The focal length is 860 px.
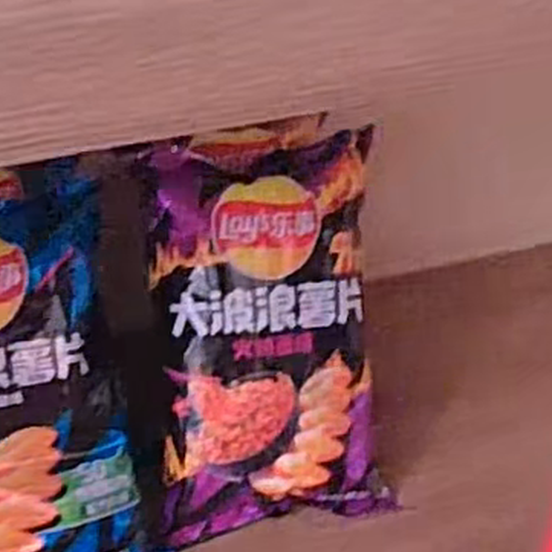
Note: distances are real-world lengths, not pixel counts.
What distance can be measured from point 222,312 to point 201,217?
0.047 m

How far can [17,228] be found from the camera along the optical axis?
15.78 inches

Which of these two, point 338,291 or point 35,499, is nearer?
point 35,499

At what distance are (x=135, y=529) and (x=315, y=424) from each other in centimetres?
10.7

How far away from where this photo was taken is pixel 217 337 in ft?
1.381

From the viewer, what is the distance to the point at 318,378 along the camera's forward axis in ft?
1.444

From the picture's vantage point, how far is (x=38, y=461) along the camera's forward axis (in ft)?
1.326

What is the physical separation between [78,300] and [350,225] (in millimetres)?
142

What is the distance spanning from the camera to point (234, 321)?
422mm

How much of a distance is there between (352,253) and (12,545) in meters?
0.222

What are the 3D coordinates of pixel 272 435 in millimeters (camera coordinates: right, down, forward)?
(-2, 80, 430)

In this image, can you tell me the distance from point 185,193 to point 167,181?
0.012 meters

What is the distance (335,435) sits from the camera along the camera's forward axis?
441mm

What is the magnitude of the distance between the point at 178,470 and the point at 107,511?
4.4 cm

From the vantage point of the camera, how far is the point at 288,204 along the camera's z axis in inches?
17.06

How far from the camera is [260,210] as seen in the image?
0.429 metres

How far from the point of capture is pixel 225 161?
434mm

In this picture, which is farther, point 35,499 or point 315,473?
point 315,473

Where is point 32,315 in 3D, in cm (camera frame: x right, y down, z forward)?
(-11.4, 1.8, 39.6)

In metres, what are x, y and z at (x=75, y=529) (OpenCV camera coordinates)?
(-0.097, 0.123, 0.402)
